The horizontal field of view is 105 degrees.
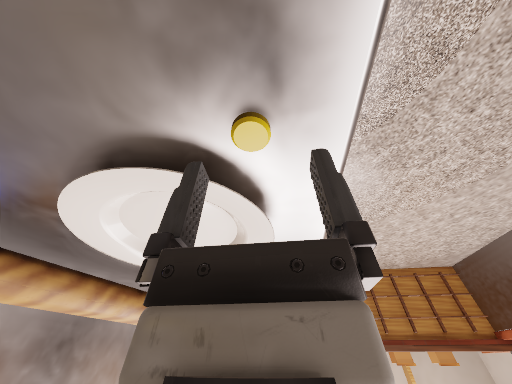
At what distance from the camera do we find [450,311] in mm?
2490

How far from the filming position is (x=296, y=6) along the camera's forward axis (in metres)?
0.118

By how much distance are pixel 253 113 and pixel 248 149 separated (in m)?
0.032

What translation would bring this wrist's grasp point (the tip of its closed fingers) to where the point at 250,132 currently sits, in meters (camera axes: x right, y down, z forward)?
(-0.005, -0.034, 0.040)

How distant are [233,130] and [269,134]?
0.032 meters

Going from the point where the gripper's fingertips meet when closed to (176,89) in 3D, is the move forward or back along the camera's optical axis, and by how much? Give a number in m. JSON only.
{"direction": "forward", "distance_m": 0.024}

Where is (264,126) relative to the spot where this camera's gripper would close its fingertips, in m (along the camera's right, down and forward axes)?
(0.007, -0.038, 0.037)

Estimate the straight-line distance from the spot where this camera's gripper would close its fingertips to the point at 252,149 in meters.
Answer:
0.058

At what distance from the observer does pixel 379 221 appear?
1961 millimetres

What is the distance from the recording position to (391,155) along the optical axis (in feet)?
4.415

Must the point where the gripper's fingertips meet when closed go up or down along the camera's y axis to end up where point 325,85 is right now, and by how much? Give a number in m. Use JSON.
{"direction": "up", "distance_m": 0.064}

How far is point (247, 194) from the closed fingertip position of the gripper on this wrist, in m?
0.121

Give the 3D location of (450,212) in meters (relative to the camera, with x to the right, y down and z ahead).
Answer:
(1.831, 0.193, 1.844)

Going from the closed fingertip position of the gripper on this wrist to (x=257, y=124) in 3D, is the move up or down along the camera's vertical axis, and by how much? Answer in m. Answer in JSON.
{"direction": "up", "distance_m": 0.039}

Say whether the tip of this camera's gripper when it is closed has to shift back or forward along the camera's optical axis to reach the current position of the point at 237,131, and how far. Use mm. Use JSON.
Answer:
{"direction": "forward", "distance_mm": 40}

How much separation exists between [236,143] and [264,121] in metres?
0.032

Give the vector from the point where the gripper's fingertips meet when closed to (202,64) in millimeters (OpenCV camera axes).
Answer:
(-39, -74, 12)

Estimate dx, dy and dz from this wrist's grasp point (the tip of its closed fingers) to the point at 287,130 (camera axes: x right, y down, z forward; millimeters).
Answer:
(29, -39, 51)

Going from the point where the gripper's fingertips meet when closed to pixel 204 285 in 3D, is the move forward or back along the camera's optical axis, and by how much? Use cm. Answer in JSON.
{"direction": "back", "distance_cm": 6.6}

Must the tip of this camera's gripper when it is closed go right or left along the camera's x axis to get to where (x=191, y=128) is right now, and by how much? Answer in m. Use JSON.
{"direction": "left", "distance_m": 0.059}
